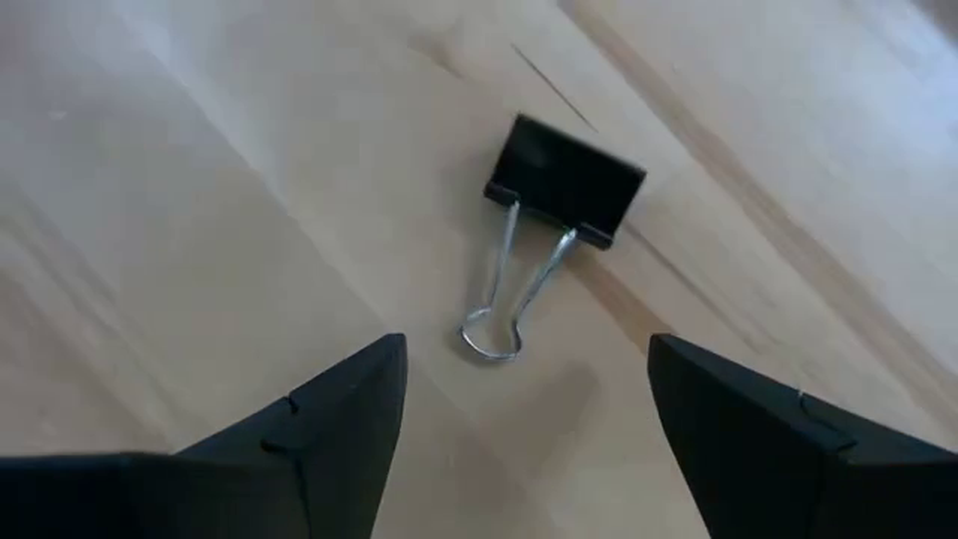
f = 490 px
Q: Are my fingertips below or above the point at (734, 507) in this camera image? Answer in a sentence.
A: In the camera image, the fingertips are above the point at (734, 507).
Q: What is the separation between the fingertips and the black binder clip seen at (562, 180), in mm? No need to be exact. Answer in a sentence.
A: Measured at the fingertips, my distance to the black binder clip seen at (562, 180) is 40 millimeters.
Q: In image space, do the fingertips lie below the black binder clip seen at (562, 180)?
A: Yes.
